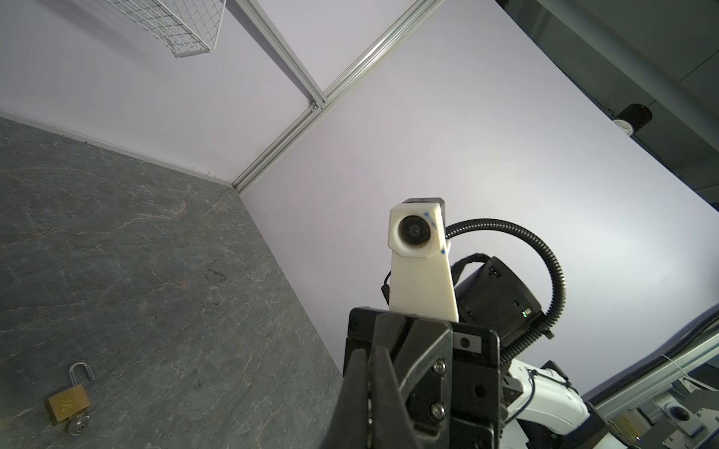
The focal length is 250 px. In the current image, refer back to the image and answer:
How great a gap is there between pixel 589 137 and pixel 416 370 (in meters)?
0.817

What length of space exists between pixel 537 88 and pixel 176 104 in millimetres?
904

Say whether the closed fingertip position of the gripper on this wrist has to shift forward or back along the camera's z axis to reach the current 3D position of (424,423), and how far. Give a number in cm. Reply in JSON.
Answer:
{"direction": "forward", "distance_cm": 4.2}

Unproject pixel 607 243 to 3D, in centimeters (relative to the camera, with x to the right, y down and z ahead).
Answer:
(60.2, 5.3, 62.4)

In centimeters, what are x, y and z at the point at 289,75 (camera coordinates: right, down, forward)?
(-20.2, -36.8, 68.0)

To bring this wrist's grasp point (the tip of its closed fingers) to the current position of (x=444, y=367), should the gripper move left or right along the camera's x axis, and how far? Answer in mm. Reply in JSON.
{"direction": "right", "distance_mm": 46}

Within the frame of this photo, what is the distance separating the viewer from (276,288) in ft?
2.186

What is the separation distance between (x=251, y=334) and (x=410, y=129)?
25.41 inches

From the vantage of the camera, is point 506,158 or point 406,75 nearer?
point 506,158

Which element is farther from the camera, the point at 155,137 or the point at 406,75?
the point at 406,75

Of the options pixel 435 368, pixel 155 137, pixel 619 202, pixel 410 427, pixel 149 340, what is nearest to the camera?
pixel 410 427

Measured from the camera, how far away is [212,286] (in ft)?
1.636

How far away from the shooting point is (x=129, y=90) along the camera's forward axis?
1.584 feet

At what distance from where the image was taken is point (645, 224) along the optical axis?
61.0 centimetres

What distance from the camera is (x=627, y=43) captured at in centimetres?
167.6

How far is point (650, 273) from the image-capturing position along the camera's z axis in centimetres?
59.9

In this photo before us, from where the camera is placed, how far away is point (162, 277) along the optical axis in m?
0.425

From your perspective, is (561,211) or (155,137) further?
(561,211)

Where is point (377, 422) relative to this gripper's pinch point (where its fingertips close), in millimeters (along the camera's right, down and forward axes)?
(4, -4, -32)

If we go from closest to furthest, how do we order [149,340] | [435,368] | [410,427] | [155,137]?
1. [410,427]
2. [435,368]
3. [149,340]
4. [155,137]

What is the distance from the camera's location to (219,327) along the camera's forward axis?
455mm

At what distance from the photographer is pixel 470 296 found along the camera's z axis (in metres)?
0.228

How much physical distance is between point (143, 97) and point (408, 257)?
2.074 feet

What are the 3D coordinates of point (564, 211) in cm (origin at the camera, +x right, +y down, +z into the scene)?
(51.6, -2.4, 65.1)

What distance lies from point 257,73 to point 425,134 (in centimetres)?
47.4

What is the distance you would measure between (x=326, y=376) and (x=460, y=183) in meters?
0.587

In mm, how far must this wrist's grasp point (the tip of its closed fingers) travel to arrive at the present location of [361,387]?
22
